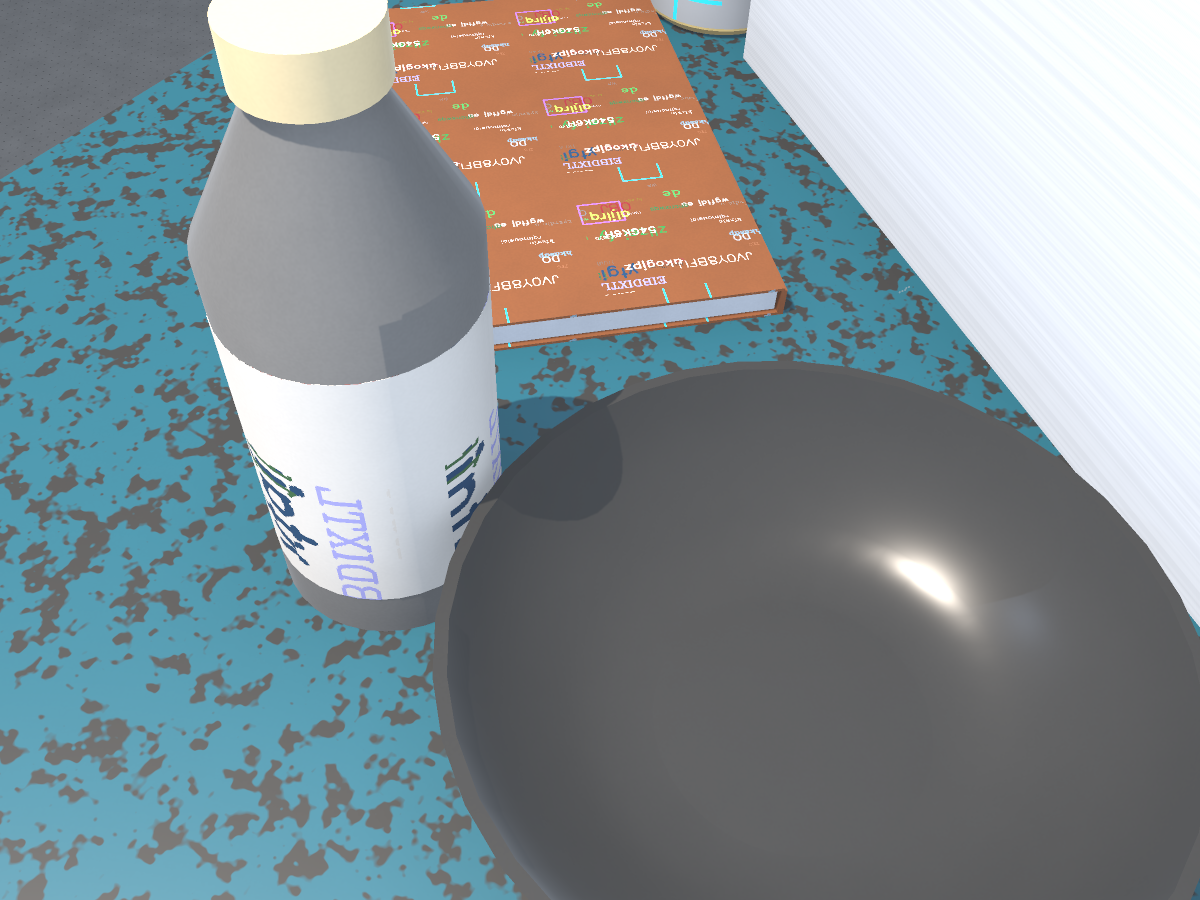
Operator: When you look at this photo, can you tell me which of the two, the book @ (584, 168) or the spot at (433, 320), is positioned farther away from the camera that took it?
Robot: the book @ (584, 168)
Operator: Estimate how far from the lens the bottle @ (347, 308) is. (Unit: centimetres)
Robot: around 20.9 centimetres
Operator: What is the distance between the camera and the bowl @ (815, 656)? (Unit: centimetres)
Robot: around 28.5 centimetres
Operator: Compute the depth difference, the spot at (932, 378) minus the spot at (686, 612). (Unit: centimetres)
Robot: around 6.3 centimetres
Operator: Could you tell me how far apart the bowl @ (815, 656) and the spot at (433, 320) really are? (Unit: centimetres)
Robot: around 13.3 centimetres
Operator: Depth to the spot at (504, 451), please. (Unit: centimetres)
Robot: around 33.1 centimetres
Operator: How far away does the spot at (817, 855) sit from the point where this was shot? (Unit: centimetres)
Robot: around 25.3 centimetres
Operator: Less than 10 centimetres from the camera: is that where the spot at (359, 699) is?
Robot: no
